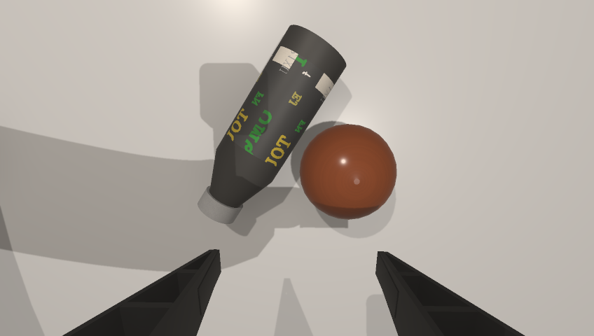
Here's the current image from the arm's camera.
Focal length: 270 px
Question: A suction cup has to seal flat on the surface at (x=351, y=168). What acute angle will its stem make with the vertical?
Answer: 12°

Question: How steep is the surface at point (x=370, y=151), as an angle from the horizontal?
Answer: 36°

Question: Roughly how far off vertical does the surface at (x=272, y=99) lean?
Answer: 77°

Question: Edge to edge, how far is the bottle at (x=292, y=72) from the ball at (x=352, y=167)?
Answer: 0.007 m

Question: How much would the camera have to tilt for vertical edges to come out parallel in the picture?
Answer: 81°

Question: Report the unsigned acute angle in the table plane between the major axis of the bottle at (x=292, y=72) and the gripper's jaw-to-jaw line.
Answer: 58°

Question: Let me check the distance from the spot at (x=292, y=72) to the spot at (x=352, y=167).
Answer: 0.068 m

